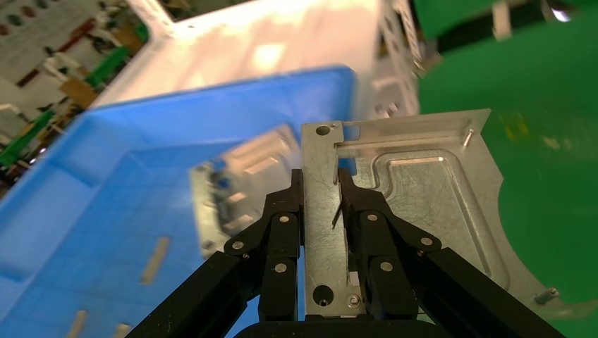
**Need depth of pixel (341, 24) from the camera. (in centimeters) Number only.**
46.4

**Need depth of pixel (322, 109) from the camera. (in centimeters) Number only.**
30.2

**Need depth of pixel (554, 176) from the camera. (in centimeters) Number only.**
44.3

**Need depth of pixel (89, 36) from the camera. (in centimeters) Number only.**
280.1

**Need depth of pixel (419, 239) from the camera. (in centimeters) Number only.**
10.9

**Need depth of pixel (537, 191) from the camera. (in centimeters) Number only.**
44.2

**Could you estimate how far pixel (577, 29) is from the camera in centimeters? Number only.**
58.8

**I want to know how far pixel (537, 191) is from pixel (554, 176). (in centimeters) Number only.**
3.5

